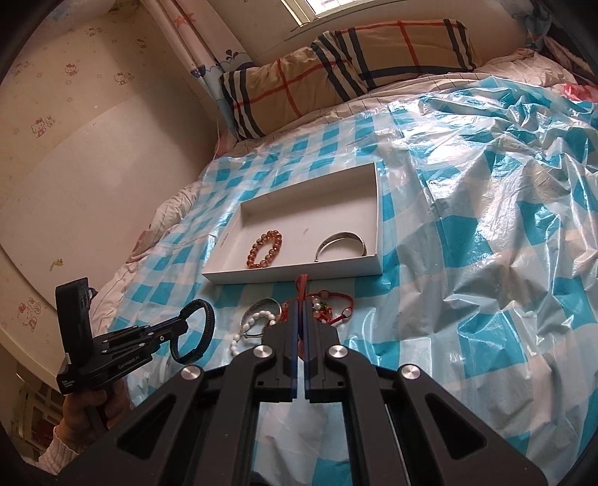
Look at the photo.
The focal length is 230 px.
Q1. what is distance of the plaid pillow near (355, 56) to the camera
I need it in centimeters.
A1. 67.4 cm.

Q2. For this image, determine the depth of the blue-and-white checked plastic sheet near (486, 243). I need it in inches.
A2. 6.7 in.

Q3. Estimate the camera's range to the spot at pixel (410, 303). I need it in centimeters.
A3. 19.5 cm.

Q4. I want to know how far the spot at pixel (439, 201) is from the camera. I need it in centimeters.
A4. 21.7 cm.

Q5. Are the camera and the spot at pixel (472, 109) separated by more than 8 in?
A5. Yes.

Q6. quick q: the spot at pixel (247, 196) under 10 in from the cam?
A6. No.

